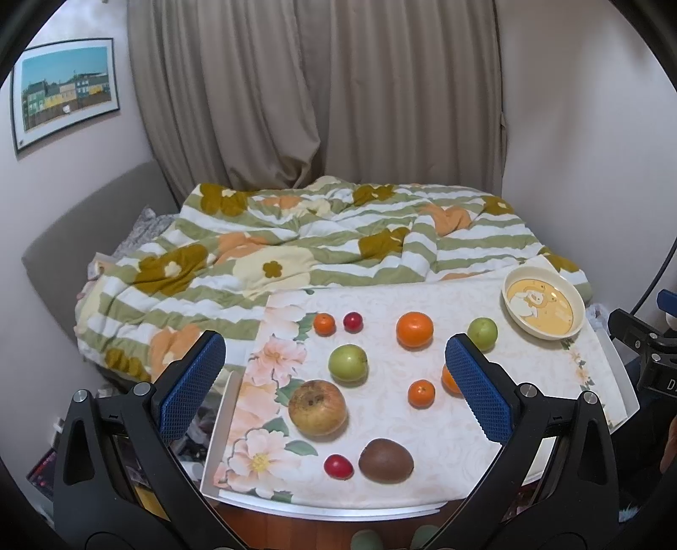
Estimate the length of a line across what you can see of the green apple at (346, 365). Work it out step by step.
True size ≈ 5.4 cm
Edge pixels: (328, 368), (368, 363)
Size in pixels = sqrt((368 - 328)^2 + (368 - 363)^2) = 40 px
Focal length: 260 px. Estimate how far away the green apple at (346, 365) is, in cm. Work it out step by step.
Distance from the camera = focal length * true size / size in pixels = 260 * 5.4 / 40 = 35.1 cm
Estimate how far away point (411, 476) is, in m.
0.221
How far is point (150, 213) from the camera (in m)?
1.181
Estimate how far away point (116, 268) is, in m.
0.718
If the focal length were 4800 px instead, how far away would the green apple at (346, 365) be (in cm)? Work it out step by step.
Distance from the camera = focal length * true size / size in pixels = 4800 * 5.4 / 40 = 648.0 cm
